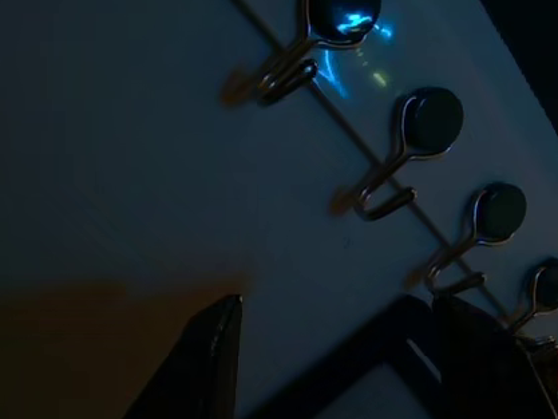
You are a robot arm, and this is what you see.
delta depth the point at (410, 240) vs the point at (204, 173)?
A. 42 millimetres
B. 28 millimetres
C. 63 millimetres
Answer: B.
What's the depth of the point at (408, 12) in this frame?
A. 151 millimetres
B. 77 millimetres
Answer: A.
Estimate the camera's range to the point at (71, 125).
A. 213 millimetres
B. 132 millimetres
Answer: B.
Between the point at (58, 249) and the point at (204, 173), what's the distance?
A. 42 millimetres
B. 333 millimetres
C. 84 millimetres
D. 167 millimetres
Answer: A.
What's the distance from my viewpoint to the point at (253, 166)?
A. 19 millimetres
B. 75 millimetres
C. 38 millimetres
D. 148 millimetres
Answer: D.
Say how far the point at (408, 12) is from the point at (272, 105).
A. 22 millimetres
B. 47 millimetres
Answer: B.
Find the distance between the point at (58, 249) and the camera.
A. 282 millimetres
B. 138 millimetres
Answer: B.
